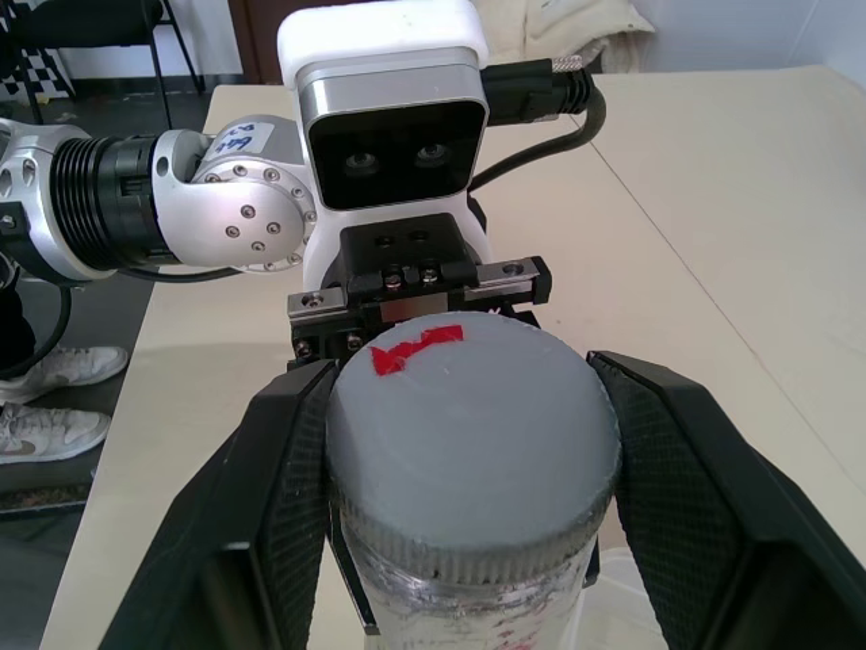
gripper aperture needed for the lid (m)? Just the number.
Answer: 0.046
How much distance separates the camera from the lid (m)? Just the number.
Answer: 0.083
